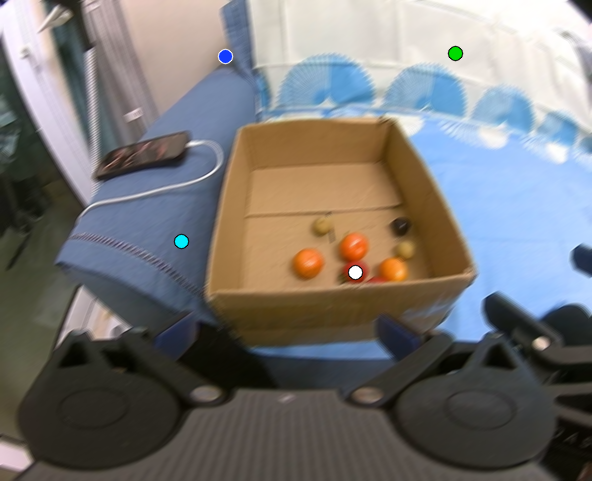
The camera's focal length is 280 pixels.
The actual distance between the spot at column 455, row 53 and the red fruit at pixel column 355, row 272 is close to 72.8 cm.
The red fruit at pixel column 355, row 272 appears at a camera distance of 34.8 cm.
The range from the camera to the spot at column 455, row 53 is 53.0 cm.
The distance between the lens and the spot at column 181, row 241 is 32.6 cm.
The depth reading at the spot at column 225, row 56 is 78.8 cm.
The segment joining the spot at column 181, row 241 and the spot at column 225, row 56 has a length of 81.7 cm.
